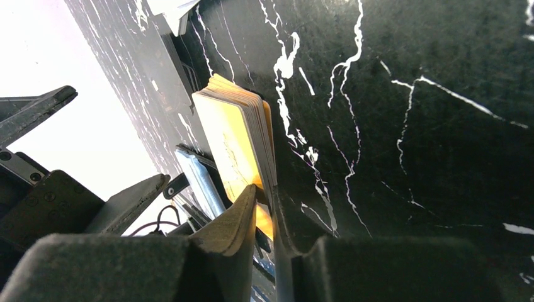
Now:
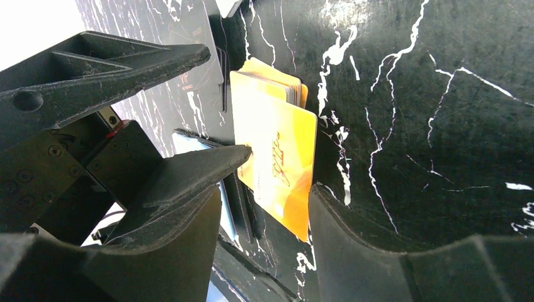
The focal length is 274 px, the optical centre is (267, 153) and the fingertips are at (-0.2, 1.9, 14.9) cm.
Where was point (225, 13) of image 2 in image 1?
[176, 31]
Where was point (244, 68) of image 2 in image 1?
[208, 86]
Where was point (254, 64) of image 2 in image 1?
[217, 81]
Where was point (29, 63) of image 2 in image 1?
out of view
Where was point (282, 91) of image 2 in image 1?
[238, 111]
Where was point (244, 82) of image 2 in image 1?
[205, 103]
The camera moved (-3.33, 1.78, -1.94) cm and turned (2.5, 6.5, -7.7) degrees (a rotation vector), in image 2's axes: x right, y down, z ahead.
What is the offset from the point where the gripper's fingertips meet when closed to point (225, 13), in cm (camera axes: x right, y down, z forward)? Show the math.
Match in image 1: (176, 31)
Lens distortion: small
Without the rotation = (176, 31) rotated by (-2.5, -6.5, 7.7) degrees = (159, 27)
Disparity in x = 159 - 225 = -66 px
Pixels from centre = 159 - 267 = -108 px
Depth = (focal length * move right - pixels from centre * move ahead) / disparity = (274 * (-3.33) - (-108) * (-1.94)) / (-66) = (-912.42 - 209.52) / (-66) = -1121.94 / (-66) = 17.0 cm
Right of the camera = (x - centre x) * depth / focal length = (225 - 267) * 17.0 / 274 = -2.6 cm
Down from the camera = (y - centre y) * depth / focal length = (13 - 153) * 17.0 / 274 = -8.7 cm
Offset = (right, down, depth) - fingertips = (-2.6, -8.7, 17.0) - (-0.2, 1.9, 14.9) = (-2.4, -10.6, 2.1) cm
Between the fingers? no
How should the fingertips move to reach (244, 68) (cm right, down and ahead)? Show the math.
Match in image 1: (208, 86)
Lens distortion: small
Without the rotation = (208, 86) rotated by (-2.5, -6.5, 7.7) degrees = (184, 87)
Disparity in x = 184 - 244 = -60 px
Pixels from centre = 184 - 267 = -83 px
Depth = (focal length * move right - pixels from centre * move ahead) / disparity = (274 * (-3.33) - (-83) * (-1.94)) / (-60) = (-912.42 - 161.02) / (-60) = -1073.44 / (-60) = 17.9 cm
Right of the camera = (x - centre x) * depth / focal length = (244 - 267) * 17.9 / 274 = -1.5 cm
Down from the camera = (y - centre y) * depth / focal length = (68 - 153) * 17.9 / 274 = -5.6 cm
Offset = (right, down, depth) - fingertips = (-1.5, -5.6, 17.9) - (-0.2, 1.9, 14.9) = (-1.3, -7.5, 3.0) cm
Between the fingers? no
